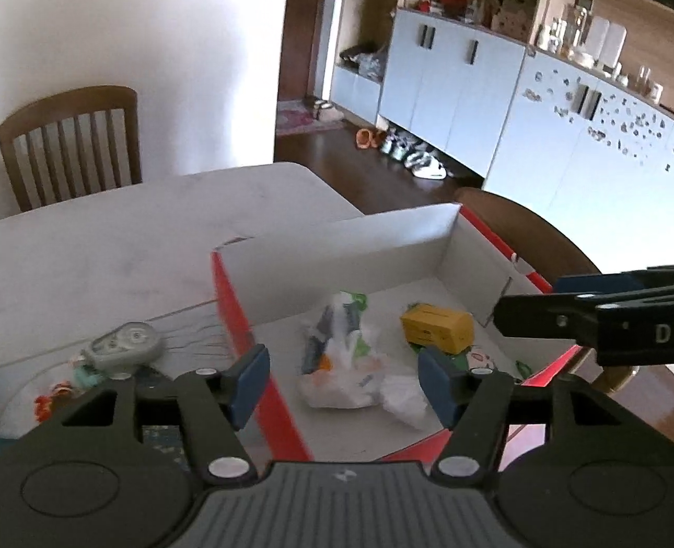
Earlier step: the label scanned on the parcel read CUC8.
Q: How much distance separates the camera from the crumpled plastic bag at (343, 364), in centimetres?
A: 30.6
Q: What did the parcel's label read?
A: CUC8
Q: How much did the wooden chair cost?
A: Can't tell from a photo.
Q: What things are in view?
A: A table, an open white and red box holding plastic bags and a small yellow carton, wooden chairs, pale cupboards, shoes on the floor and black gripper parts.
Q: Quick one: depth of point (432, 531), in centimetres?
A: 4.5
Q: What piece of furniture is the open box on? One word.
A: Table
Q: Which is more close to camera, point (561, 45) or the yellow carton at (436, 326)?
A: yellow carton at (436, 326)
